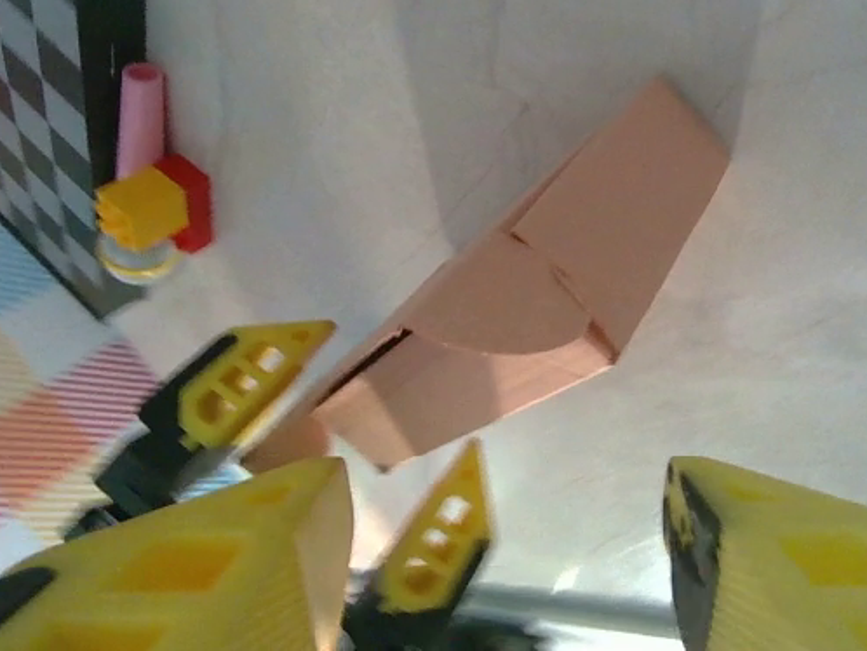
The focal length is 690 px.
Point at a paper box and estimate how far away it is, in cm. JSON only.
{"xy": [540, 303], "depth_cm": 15.3}
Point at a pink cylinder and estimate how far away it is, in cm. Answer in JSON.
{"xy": [141, 138], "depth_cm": 42.4}
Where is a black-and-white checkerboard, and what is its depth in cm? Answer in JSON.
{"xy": [13, 58], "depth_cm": 42.3}
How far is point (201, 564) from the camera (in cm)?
7.2
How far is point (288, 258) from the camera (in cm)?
43.9
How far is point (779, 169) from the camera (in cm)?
22.6
